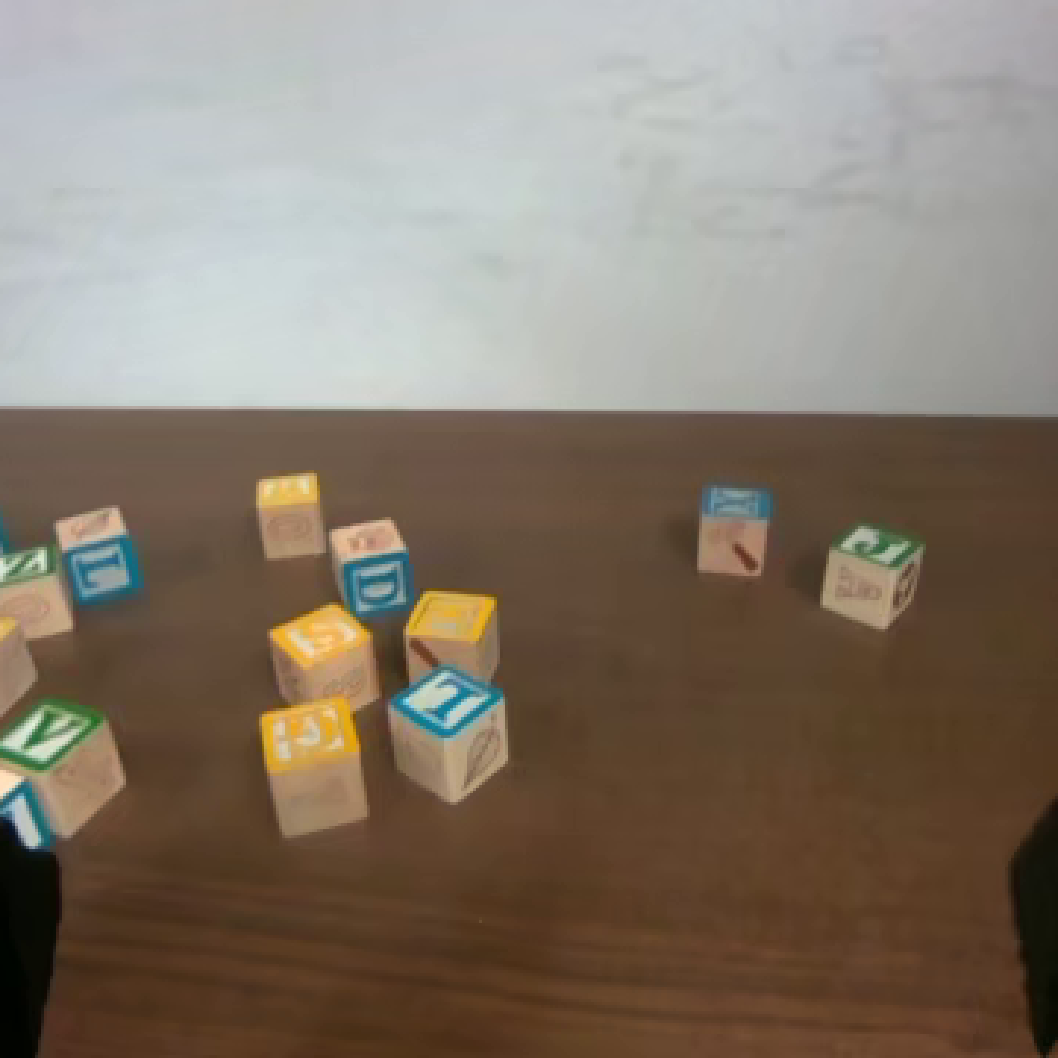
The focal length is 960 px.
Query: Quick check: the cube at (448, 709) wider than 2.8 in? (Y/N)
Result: N
